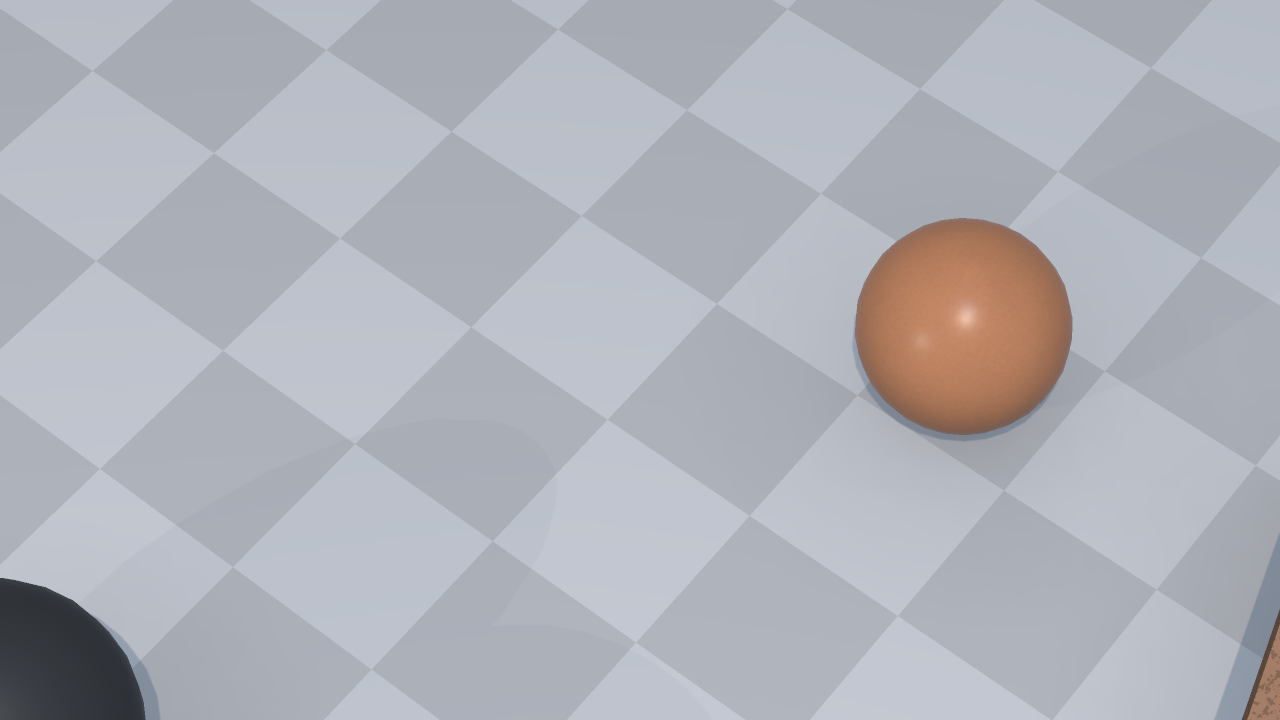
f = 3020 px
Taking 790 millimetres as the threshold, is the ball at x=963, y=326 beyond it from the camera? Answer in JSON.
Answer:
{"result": false}
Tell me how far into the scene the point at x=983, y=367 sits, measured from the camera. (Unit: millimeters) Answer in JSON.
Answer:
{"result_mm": 578}
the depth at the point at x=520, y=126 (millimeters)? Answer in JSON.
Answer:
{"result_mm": 652}
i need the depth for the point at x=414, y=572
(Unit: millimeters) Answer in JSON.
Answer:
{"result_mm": 592}
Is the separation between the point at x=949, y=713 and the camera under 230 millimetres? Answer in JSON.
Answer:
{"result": false}
